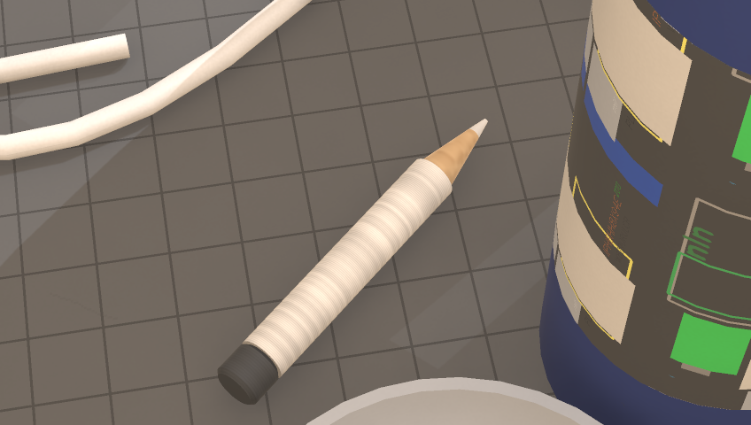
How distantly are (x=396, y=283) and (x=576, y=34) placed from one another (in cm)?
9.2

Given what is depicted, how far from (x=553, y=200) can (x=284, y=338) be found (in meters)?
0.08

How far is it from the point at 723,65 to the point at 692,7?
1.1cm

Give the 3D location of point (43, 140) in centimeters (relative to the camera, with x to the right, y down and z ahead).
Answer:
(-8.5, -1.8, 44.3)

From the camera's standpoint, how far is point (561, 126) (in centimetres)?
45.3

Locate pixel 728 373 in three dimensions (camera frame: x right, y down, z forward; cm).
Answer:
(7.2, 3.3, 35.1)

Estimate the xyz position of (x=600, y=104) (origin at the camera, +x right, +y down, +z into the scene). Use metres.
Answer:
(0.041, -0.020, 0.318)

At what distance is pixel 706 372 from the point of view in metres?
0.35

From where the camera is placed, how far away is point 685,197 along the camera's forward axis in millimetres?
309

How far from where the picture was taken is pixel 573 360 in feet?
1.27

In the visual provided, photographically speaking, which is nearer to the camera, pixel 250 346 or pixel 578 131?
pixel 578 131

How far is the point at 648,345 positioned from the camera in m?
0.35

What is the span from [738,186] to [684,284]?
37 millimetres

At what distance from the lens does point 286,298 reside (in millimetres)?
413

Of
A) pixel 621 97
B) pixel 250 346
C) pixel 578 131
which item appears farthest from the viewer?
pixel 250 346

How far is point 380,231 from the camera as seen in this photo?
421 millimetres

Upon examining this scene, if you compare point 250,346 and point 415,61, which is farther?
point 415,61

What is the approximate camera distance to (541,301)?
42.4cm

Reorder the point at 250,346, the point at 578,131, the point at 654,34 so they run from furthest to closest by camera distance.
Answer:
the point at 250,346, the point at 578,131, the point at 654,34

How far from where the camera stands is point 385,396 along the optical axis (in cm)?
38.1

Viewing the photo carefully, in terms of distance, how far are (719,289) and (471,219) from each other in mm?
119

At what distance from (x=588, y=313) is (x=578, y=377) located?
0.03 metres

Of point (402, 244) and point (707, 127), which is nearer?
point (707, 127)
